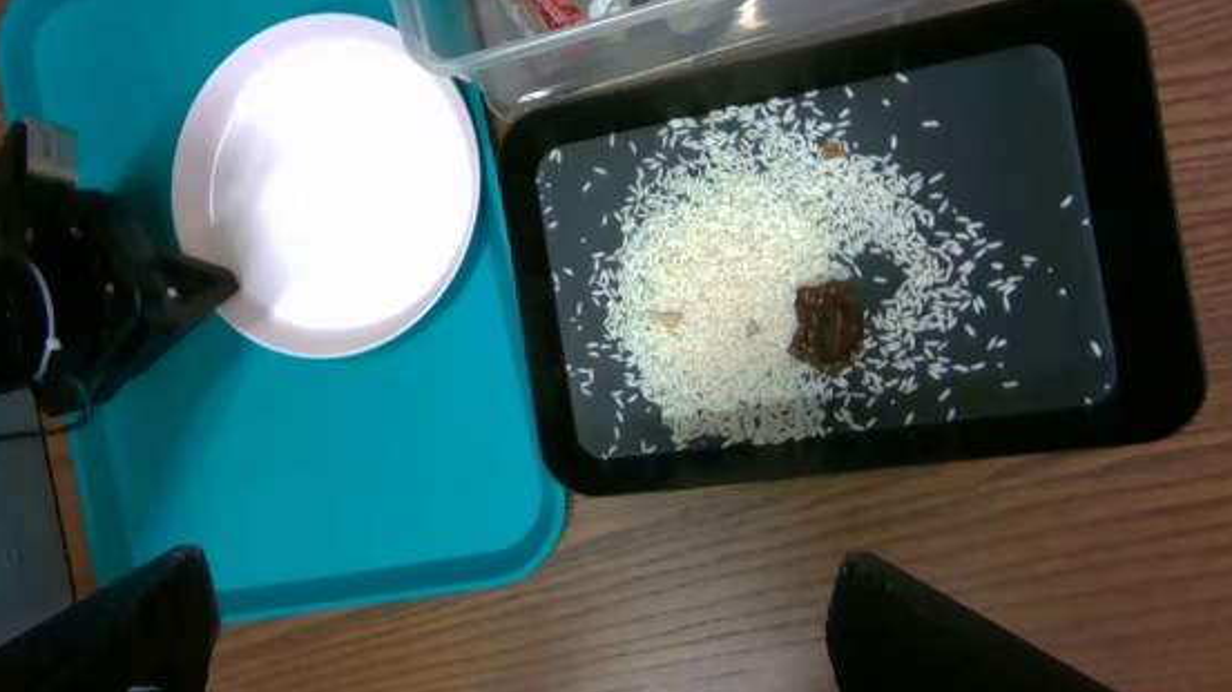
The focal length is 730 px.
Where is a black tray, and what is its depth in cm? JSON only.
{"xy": [1088, 139], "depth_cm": 31.5}
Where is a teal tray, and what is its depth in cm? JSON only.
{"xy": [349, 474], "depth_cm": 41.6}
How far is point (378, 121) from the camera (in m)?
0.40
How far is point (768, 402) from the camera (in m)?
0.36
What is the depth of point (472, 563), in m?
0.39
